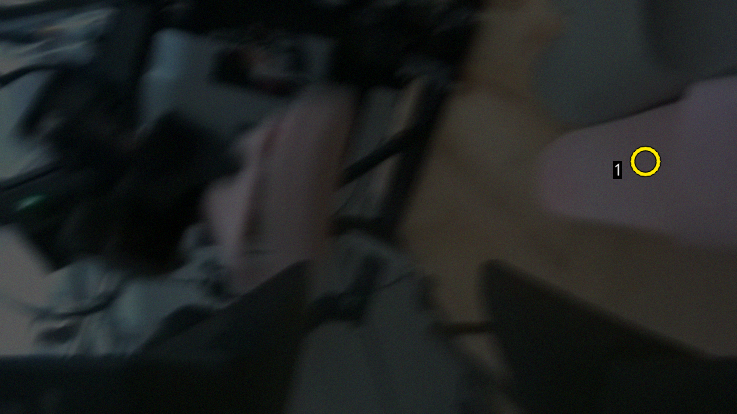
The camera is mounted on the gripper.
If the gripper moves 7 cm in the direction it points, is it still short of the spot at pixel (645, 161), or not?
Yes.
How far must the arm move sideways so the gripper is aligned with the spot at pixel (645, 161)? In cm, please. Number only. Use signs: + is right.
17.8
